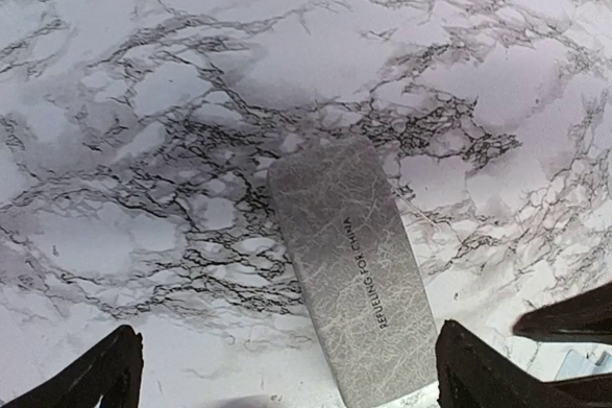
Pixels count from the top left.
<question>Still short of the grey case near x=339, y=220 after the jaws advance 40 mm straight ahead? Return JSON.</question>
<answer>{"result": true}</answer>
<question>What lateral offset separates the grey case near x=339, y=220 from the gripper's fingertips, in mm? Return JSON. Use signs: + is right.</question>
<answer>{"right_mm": 29}</answer>
